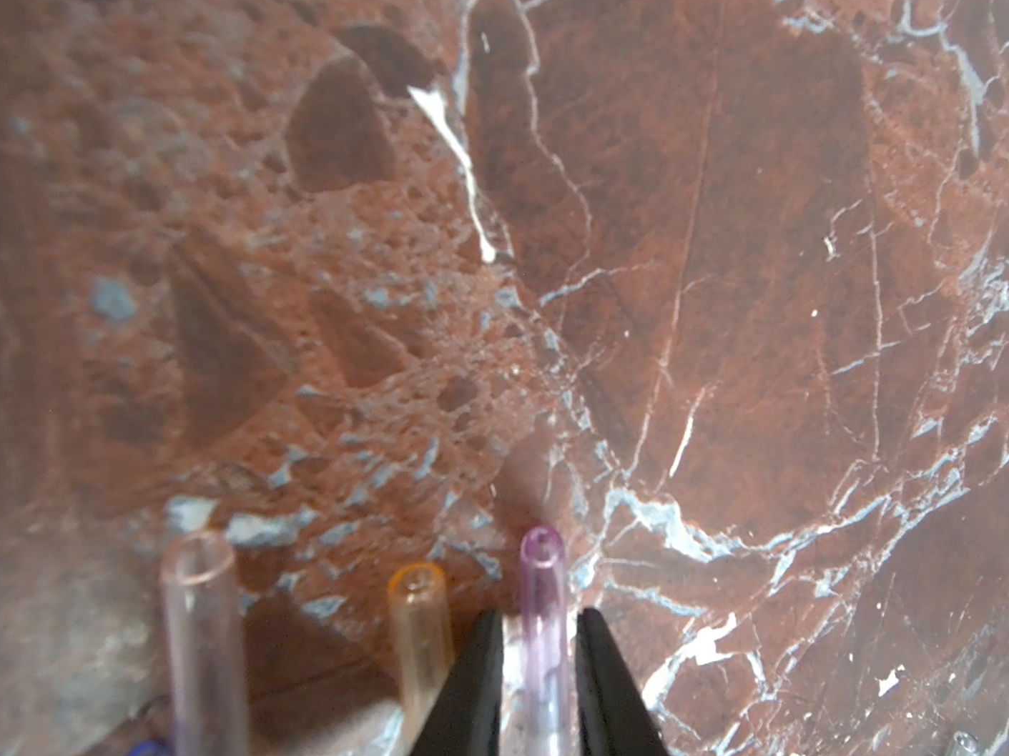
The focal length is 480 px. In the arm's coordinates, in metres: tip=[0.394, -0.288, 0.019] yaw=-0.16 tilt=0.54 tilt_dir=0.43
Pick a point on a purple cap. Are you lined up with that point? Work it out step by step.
Purple cap: pixel (542, 589)
Going straight down, the gripper lands at: (528, 622)
Error right in the image: about 0.003 m
Error up in the image: about 0.007 m
Image right, in the arm's axes = (cos(yaw), sin(yaw)) = (cos(-0.16), sin(-0.16)) = (0.987, -0.159)
Image up, in the arm's axes = (-sin(yaw), cos(yaw)) = (0.159, 0.987)
Move = error right * image right + error up * image up = 0.003 * (0.987, -0.159) + 0.007 * (0.159, 0.987) = (0.004, 0.006) m
New position = tip + move = (0.394, -0.288) + (0.004, 0.006) = (0.398, -0.282) m
Length of the move = sqrt(0.004^2 + 0.006^2) = 0.007 m
Lined up (within 0.02 m)? 0.007 < 0.02, so yes
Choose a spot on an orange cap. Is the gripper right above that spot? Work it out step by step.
Orange cap: pixel (420, 618)
Going straight down, the gripper lands at: (528, 622)
Error right in the image: about -0.022 m
Error up in the image: about 0.008 m
Image right, in the arm's axes = (cos(yaw), sin(yaw)) = (cos(-0.16), sin(-0.16)) = (0.987, -0.159)
Image up, in the arm's axes = (-sin(yaw), cos(yaw)) = (0.159, 0.987)
Move = error right * image right + error up * image up = -0.022 * (0.987, -0.159) + 0.008 * (0.159, 0.987) = (-0.020, 0.011) m
New position = tip + move = (0.394, -0.288) + (-0.020, 0.011) = (0.374, -0.277) m
Length of the move = sqrt((-0.020)^2 + 0.011^2) = 0.023 m
Lined up (within 0.02 m)? 0.023 >= 0.02, so no
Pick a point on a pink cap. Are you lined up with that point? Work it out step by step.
Pink cap: pixel (199, 618)
Going straight down, the gripper lands at: (528, 622)
Error right in the image: about -0.055 m
Error up in the image: about 0.017 m
Image right, in the arm's axes = (cos(yaw), sin(yaw)) = (cos(-0.16), sin(-0.16)) = (0.987, -0.159)
Image up, in the arm's axes = (-sin(yaw), cos(yaw)) = (0.159, 0.987)
Move = error right * image right + error up * image up = -0.055 * (0.987, -0.159) + 0.017 * (0.159, 0.987) = (-0.052, 0.026) m
New position = tip + move = (0.394, -0.288) + (-0.052, 0.026) = (0.342, -0.262) m
Length of the move = sqrt((-0.052)^2 + 0.026^2) = 0.058 m
Lined up (within 0.02 m)? 0.058 >= 0.02, so no
